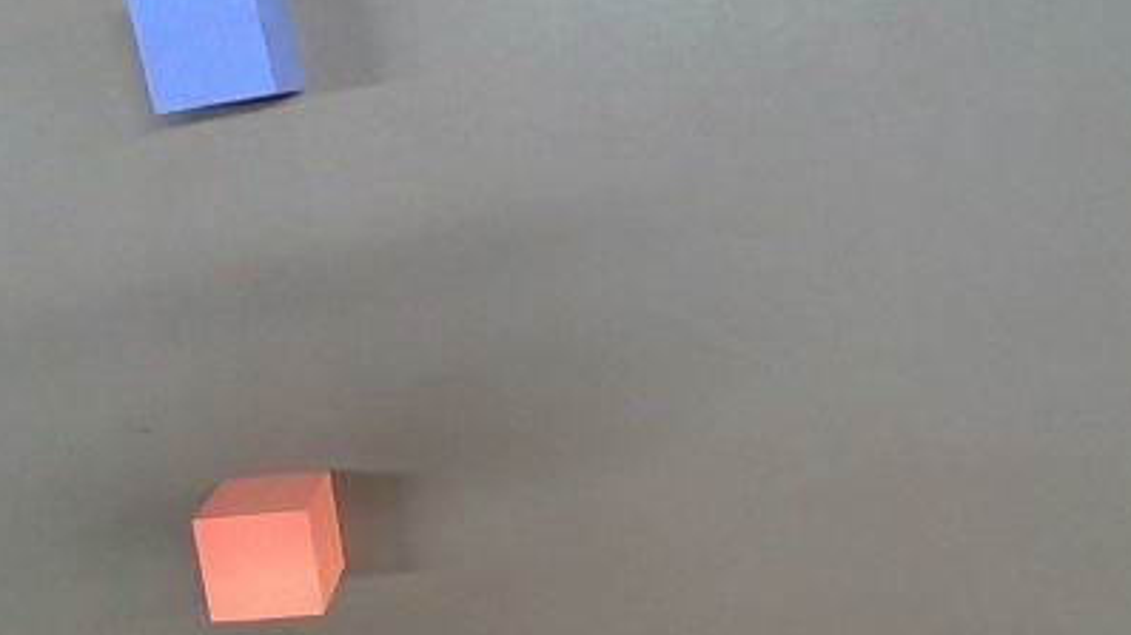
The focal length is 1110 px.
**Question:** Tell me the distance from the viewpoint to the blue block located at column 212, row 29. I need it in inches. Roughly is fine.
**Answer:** about 20in

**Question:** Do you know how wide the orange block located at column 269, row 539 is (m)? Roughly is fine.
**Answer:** about 0.08m

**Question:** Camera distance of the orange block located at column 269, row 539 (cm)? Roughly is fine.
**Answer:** about 58cm

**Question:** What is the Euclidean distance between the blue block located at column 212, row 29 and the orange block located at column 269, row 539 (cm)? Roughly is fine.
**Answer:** about 26cm

